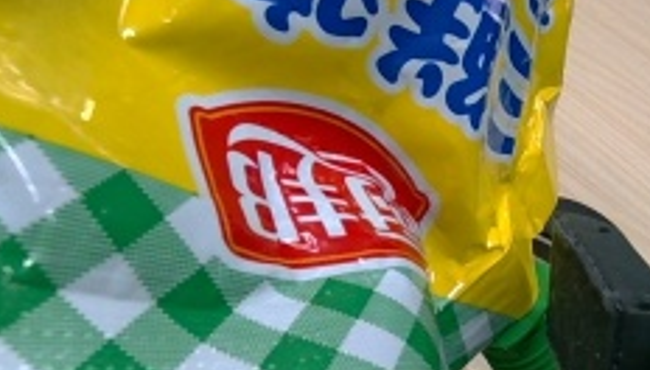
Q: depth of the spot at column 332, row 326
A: Depth: 2.7 in.
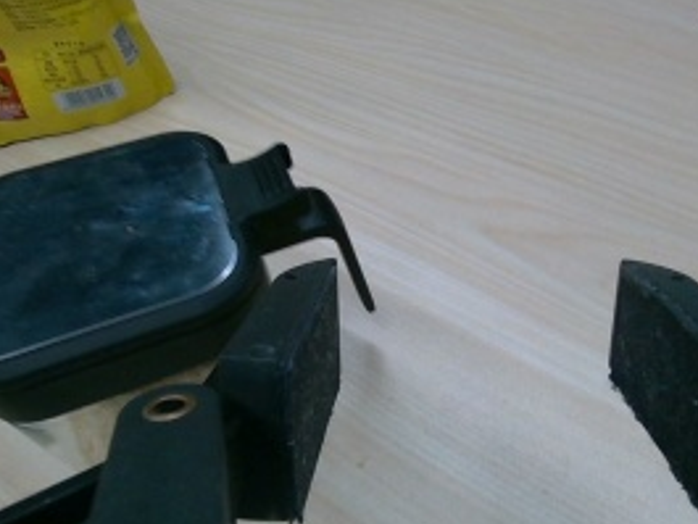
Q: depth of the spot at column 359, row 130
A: Depth: 12.5 in.
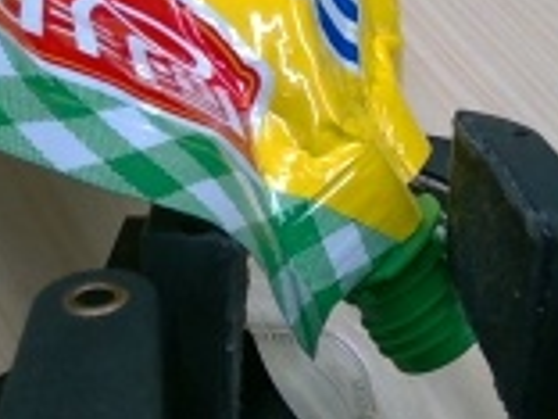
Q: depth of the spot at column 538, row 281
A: Depth: 3.0 in.
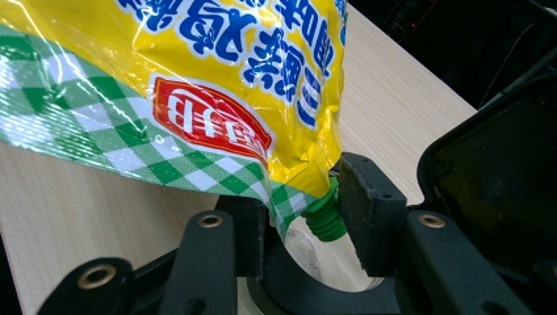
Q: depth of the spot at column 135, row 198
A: Depth: 7.1 in.
